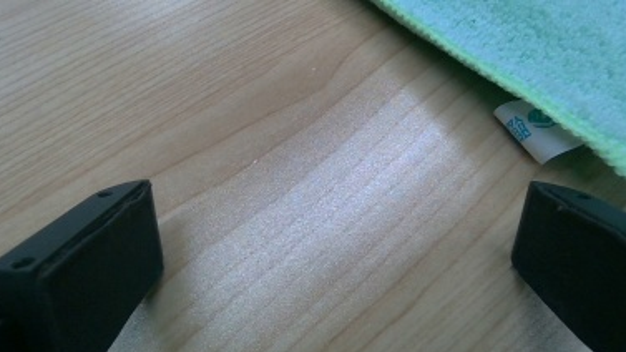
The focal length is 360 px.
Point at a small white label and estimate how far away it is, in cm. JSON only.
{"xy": [535, 130], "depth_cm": 10.7}
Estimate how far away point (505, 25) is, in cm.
12.5
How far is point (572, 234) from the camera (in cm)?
7.0
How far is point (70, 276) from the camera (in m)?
0.058
